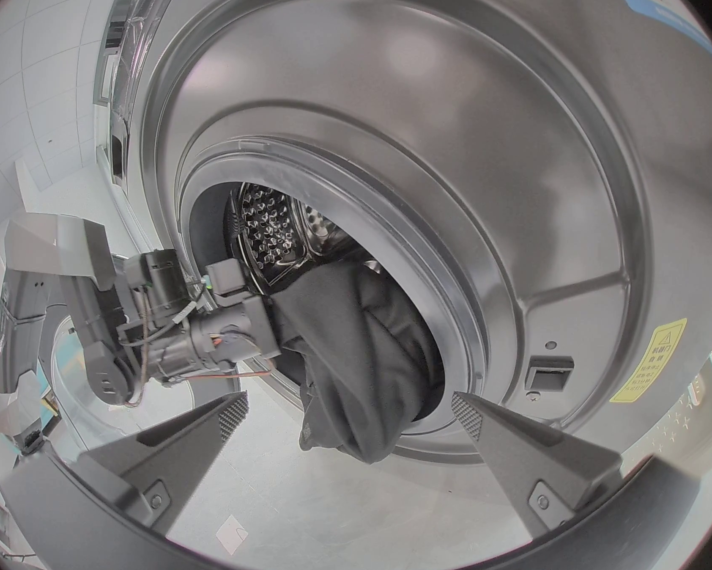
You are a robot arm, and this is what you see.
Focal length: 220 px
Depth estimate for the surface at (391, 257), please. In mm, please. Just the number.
85
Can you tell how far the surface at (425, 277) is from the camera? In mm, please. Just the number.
84
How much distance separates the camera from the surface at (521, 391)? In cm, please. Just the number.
9.4
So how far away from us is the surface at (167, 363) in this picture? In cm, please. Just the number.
15.4
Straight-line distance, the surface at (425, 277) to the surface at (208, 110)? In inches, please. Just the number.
5.5
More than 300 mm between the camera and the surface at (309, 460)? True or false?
True
